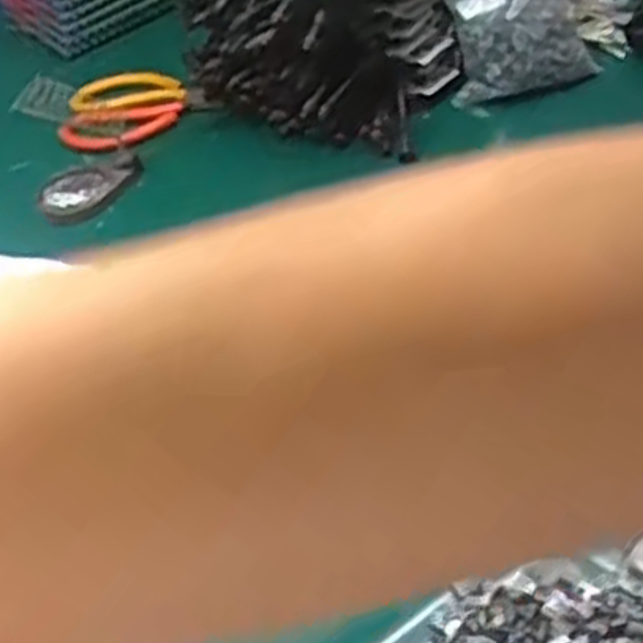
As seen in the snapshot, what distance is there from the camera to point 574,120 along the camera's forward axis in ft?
2.580

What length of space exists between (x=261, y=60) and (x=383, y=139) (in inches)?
4.20

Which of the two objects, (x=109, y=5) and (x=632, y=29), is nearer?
(x=632, y=29)

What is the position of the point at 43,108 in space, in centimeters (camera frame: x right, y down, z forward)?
(-20.2, -15.5, 76.0)

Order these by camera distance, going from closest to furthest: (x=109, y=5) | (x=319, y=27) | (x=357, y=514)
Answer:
(x=357, y=514) → (x=319, y=27) → (x=109, y=5)

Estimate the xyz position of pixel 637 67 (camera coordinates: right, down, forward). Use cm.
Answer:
(23.4, -18.8, 75.9)

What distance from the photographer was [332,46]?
0.742m

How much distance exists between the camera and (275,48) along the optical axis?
73.8cm

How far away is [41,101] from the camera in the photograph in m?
0.756

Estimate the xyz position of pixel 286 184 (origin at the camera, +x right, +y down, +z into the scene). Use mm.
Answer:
(-26, -102, 771)

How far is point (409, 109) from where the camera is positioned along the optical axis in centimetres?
78.5

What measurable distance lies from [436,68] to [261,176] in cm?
15.4

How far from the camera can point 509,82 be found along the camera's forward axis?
2.468 feet

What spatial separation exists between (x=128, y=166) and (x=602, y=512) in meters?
0.681

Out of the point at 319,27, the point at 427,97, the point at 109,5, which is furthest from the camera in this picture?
the point at 109,5

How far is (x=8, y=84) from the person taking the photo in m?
0.977

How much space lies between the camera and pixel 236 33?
2.463 feet

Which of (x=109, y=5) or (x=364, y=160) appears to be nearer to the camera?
(x=364, y=160)

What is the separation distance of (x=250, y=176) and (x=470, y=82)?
0.179m

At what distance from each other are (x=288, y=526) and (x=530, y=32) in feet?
2.095

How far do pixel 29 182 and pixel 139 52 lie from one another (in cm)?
28.9

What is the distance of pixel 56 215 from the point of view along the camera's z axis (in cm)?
77.3

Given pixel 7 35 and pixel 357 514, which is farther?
pixel 7 35
